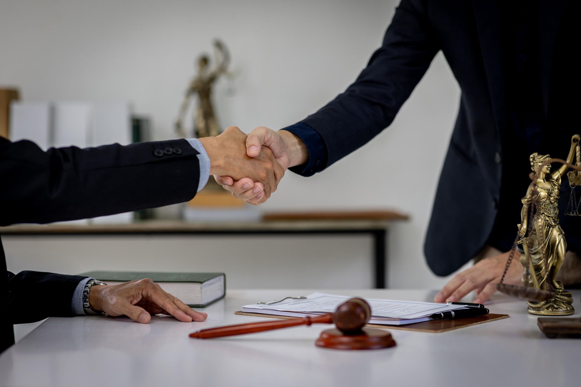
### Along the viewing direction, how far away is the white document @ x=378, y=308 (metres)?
Approx. 0.991 metres.

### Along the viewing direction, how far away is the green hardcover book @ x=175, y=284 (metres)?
Approx. 1.076 metres.

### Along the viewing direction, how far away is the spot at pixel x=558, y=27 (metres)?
Approx. 1.148 metres.

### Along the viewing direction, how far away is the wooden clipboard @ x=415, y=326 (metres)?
Approx. 0.923 metres.

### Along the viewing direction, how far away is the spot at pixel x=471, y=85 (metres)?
Approx. 1.272 metres.

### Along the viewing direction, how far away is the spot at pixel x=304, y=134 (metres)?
Approx. 1.245 metres.

